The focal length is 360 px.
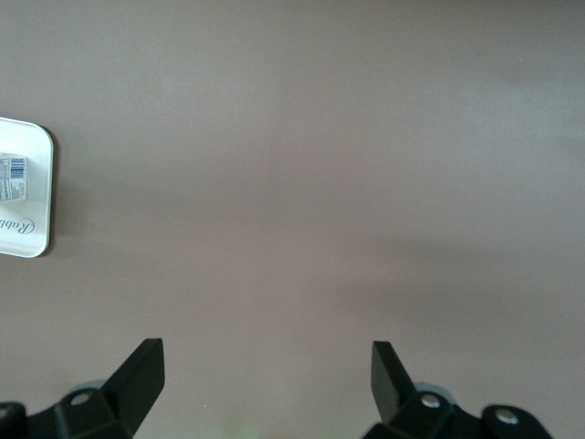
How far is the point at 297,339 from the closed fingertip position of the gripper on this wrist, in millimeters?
477

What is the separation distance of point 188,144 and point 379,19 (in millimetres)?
341

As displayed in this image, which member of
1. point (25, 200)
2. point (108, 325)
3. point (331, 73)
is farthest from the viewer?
point (108, 325)

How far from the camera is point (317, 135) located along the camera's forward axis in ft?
1.799

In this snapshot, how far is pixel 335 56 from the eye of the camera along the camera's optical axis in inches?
20.69

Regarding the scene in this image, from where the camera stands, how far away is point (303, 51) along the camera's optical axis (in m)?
0.524

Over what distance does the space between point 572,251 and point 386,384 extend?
626 mm

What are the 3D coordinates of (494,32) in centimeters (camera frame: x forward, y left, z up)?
(51.6, -29.5, 27.8)

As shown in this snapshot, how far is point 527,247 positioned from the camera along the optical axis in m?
0.580

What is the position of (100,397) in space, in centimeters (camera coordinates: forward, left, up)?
(10.8, 6.0, -5.4)

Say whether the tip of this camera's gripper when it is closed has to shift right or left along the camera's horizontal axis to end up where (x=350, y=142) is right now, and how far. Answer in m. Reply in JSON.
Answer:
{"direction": "right", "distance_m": 0.097}

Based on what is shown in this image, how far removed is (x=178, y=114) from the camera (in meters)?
0.544

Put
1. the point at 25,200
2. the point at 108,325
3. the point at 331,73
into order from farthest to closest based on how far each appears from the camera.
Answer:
the point at 108,325 → the point at 25,200 → the point at 331,73

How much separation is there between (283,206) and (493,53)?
38.9cm

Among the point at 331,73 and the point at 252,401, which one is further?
the point at 252,401

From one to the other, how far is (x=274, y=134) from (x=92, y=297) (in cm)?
41.8

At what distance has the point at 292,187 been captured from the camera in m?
0.565

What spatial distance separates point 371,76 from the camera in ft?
1.740

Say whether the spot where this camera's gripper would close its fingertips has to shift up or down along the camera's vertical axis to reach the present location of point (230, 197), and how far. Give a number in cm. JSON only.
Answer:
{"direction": "up", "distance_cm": 9.8}

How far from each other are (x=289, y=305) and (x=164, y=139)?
1.111 ft

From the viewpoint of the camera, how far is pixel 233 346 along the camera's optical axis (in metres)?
0.621

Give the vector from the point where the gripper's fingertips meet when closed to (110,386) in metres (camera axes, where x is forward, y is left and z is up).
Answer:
(-0.049, 0.049, 0.006)

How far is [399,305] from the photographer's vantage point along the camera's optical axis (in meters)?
0.602

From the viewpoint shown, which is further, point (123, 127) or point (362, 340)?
point (362, 340)

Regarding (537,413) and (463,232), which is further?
(537,413)

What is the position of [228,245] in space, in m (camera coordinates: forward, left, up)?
(0.585, 0.110, -0.041)

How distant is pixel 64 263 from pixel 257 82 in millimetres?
441
